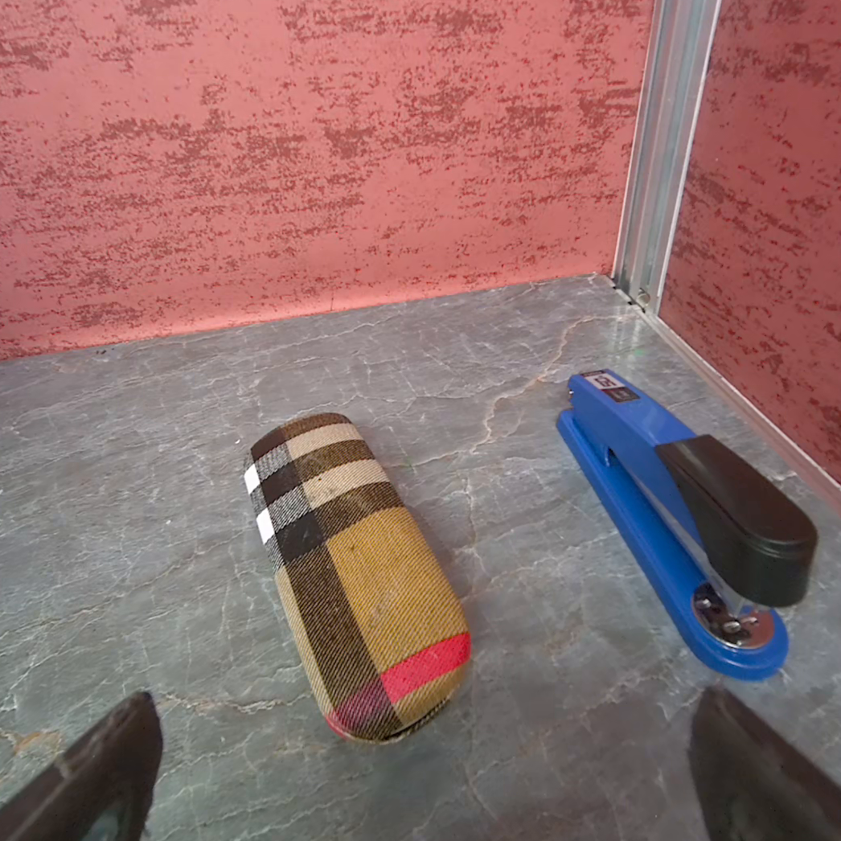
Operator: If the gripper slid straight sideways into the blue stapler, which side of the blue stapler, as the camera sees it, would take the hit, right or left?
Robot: left
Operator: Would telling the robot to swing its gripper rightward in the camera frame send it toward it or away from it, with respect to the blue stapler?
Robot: toward it
